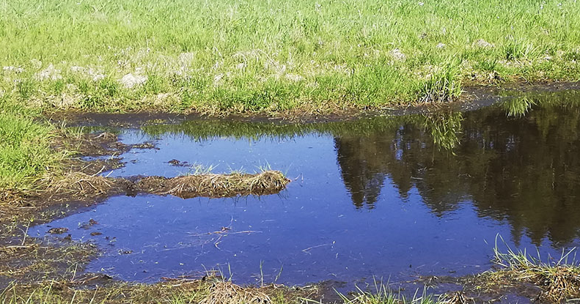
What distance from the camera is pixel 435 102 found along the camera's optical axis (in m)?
11.9

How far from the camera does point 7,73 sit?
498 inches

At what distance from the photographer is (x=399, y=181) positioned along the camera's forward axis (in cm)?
837

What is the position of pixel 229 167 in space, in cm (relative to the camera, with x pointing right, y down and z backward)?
(-67, 18, -923)

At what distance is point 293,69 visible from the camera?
1282 cm

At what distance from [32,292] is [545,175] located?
5351mm

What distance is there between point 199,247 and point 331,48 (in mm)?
7656

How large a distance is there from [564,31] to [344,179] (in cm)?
845

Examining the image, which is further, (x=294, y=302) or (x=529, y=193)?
(x=529, y=193)

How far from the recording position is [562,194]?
754cm

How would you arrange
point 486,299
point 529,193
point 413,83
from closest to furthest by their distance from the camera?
point 486,299
point 529,193
point 413,83

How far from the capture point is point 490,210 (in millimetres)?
7224

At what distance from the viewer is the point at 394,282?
5.77 m

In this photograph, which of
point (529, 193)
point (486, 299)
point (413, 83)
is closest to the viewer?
point (486, 299)

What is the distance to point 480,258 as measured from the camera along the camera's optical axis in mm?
6063

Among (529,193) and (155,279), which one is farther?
(529,193)

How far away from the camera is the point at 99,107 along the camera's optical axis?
12.1 m

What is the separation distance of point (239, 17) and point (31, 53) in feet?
14.2

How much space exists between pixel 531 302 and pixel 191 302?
2447mm

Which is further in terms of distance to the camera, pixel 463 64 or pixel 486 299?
pixel 463 64

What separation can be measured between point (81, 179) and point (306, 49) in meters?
6.10

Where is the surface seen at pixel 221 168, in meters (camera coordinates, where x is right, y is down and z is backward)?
(-0.76, 0.20, -9.17)

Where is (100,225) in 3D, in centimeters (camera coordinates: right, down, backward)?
(-171, 69, -743)
